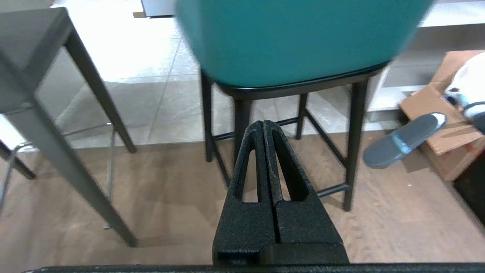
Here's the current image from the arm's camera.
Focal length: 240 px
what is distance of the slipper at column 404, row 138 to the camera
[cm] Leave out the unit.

87.1

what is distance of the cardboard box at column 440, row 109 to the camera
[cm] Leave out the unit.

85.4

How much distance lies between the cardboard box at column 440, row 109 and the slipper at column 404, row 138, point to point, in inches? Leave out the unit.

6.2

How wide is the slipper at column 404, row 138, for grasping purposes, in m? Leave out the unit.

0.096

